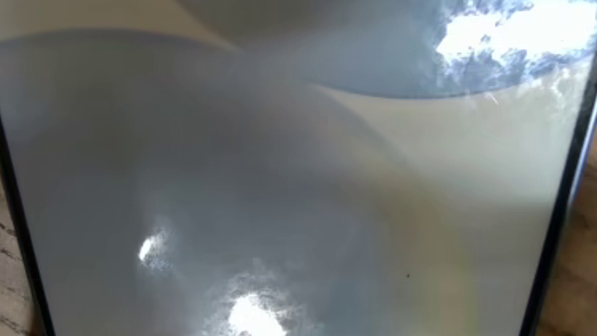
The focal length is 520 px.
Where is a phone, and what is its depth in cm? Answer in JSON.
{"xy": [292, 99], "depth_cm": 7.1}
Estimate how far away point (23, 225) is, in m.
0.08
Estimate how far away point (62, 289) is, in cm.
8.5
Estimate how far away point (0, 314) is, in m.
0.09
